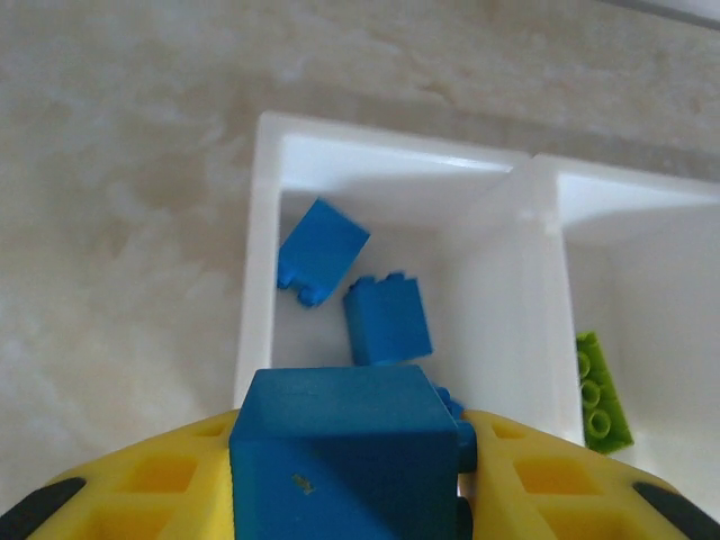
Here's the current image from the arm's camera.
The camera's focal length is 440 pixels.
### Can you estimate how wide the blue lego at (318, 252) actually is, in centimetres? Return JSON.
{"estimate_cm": 3.2}

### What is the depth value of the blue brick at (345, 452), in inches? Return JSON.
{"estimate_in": 2.9}

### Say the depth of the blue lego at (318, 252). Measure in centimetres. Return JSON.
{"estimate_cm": 20.9}

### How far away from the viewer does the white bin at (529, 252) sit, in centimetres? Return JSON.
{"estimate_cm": 18.5}

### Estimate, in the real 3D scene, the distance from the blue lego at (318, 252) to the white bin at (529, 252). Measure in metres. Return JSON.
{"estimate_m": 0.093}

